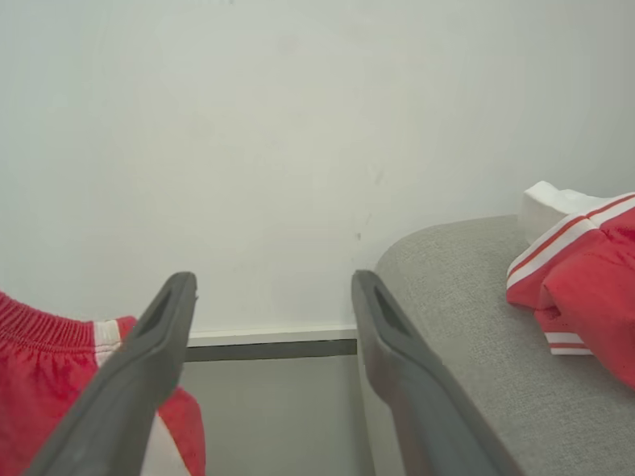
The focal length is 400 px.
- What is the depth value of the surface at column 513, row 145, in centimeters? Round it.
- The surface at column 513, row 145 sits about 56 centimeters away.
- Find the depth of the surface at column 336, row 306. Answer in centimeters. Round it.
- Somewhere near 68 centimeters.
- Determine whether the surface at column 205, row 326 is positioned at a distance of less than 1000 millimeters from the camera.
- Yes
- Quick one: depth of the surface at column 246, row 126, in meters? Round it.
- Depth: 0.55 meters.
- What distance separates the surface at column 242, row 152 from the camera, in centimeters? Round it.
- Maybe 57 centimeters.
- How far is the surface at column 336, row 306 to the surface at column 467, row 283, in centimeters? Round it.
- My estimate is 35 centimeters.
